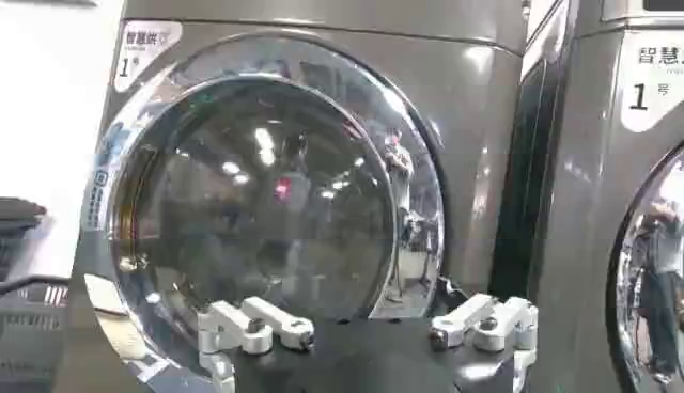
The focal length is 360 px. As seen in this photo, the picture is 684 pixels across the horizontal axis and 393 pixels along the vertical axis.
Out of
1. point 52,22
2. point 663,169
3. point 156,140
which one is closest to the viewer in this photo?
point 663,169

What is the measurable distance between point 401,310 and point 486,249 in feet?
0.502

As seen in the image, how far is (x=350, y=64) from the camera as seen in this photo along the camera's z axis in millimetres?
485

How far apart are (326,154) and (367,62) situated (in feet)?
0.475

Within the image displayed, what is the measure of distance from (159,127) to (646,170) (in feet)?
2.243

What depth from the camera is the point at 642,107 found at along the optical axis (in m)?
0.439

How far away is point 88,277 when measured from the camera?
1.790ft

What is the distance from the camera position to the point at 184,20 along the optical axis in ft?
1.856

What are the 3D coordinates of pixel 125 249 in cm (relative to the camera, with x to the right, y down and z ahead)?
(-35.4, 7.3, 56.3)

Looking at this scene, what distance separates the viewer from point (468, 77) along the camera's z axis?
491 millimetres

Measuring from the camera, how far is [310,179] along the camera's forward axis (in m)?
0.541

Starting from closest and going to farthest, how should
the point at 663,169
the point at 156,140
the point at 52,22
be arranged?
1. the point at 663,169
2. the point at 156,140
3. the point at 52,22

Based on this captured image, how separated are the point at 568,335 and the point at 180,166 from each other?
0.620 m

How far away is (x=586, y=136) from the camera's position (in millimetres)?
461

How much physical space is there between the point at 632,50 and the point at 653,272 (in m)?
0.282

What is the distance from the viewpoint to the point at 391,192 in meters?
0.482

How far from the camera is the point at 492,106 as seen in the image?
49.1cm

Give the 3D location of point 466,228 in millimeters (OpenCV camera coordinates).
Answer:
(169, 34, 498)

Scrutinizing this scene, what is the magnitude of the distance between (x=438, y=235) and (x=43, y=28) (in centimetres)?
197.1

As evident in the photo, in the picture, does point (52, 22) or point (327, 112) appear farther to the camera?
point (52, 22)

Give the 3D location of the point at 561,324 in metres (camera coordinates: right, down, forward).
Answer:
(0.281, 0.157, 0.457)

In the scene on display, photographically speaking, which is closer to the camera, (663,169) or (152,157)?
(663,169)

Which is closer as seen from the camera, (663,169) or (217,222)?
(663,169)
